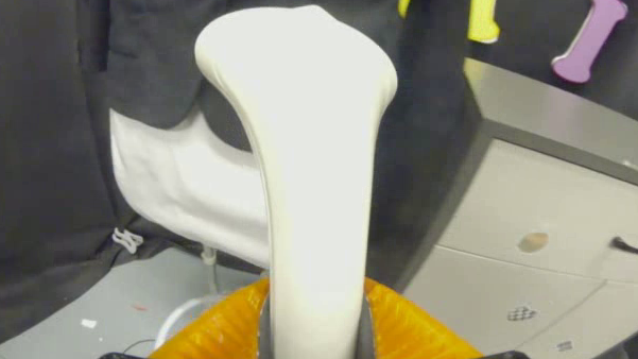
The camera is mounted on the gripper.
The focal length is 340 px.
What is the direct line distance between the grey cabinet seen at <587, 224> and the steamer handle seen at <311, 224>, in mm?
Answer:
332
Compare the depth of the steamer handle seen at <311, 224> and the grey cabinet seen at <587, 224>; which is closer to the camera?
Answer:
steamer handle
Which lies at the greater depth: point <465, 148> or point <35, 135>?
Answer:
point <35, 135>
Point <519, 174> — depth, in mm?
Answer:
273
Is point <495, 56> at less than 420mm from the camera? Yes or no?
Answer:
no
